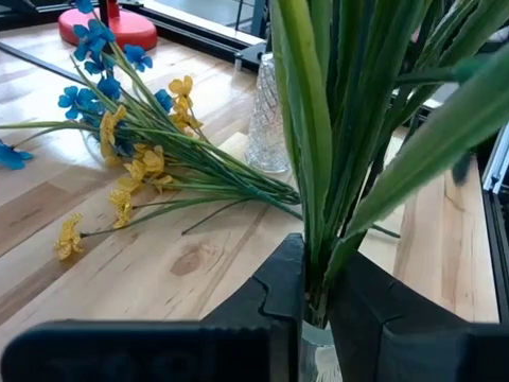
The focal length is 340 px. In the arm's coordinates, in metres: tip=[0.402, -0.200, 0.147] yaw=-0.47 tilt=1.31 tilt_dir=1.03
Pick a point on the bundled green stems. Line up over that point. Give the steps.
Bundled green stems: pixel (314, 229)
Where the gripper would land: (317, 254)
Offset right in the picture ≈ -0.007 m
Offset up in the picture ≈ -0.008 m, after correcting for the viewing angle (in raw pixels, the point is above the landing spot)
Picture right, in the arm's axes = (cos(yaw), sin(yaw)) = (cos(-0.47), sin(-0.47)) = (0.892, -0.453)
Picture up, in the arm's axes = (-sin(yaw), cos(yaw)) = (0.453, 0.892)
Move = offset right × picture right + offset up × picture up = -0.007 × (0.892, -0.453) + (-0.008) × (0.453, 0.892) = (-0.010, -0.004) m
Goal = tip + move = (0.402, -0.200) + (-0.010, -0.004) = (0.392, -0.204) m
Distance to move = √((-0.010)² + (-0.004)²) = 0.011 m
Lined up before the move (within 0.02 m)? 0.011 < 0.02, so yes
